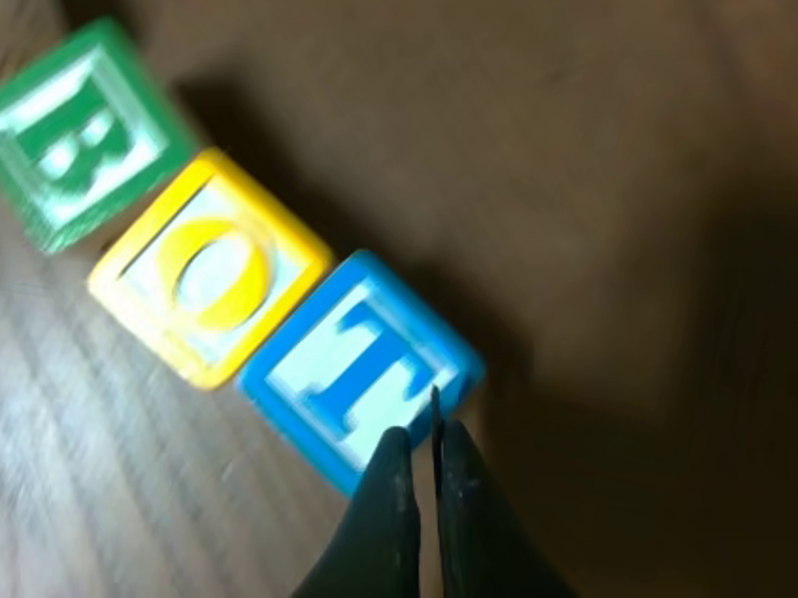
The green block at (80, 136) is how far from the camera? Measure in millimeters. In this image, the depth of the green block at (80, 136) is roughly 104 mm.
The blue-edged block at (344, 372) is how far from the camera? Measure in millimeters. In this image, the depth of the blue-edged block at (344, 372) is roughly 101 mm.
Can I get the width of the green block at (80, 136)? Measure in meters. The estimated width of the green block at (80, 136) is 0.031 m.
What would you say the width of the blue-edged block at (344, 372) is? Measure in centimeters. To fit around the blue-edged block at (344, 372), the fingers should spread 3.1 cm.
